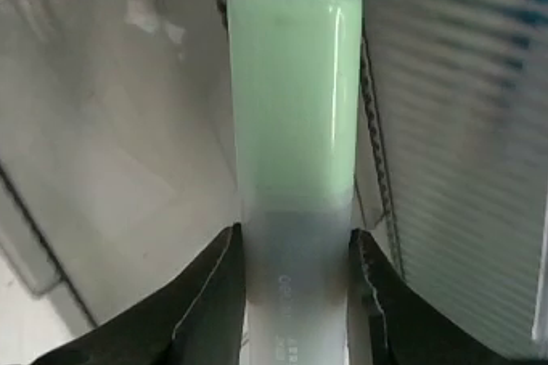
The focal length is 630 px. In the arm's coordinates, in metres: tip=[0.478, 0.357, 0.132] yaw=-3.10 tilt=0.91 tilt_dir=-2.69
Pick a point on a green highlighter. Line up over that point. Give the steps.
Green highlighter: at (291, 77)
Where the gripper would land: (60, 104)
Offset right in the picture ≈ -0.011 m (measured parallel to the ground, though from here the point appears right of the landing spot)
Offset up in the picture ≈ 0.048 m
Picture right, in the arm's axes = (cos(yaw), sin(yaw)) = (cos(-3.10), sin(-3.10)) = (-0.999, -0.042)
Picture up, in the arm's axes = (-sin(yaw), cos(yaw)) = (0.042, -0.999)
Move = offset right * picture right + offset up * picture up = -0.011 * (-0.999, -0.042) + 0.048 * (0.042, -0.999) = (0.013, -0.047) m
Goal = tip + move = (0.478, 0.357) + (0.013, -0.047) = (0.491, 0.310) m
Distance to move = sqrt(0.013^2 + (-0.047)^2) = 0.049 m
Lined up to begin with (within 0.02 m)? 0.049 >= 0.02, so no
